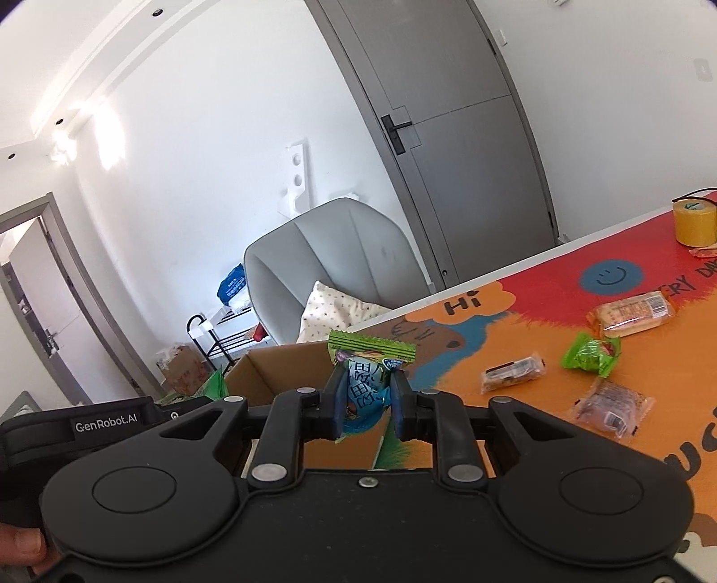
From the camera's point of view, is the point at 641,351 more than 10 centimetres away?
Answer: yes
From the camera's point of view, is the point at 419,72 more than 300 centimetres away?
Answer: no
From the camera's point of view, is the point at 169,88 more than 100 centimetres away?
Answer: yes
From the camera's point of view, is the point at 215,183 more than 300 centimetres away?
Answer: no
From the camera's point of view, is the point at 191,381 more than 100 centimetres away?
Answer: yes
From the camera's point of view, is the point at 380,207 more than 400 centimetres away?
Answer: no
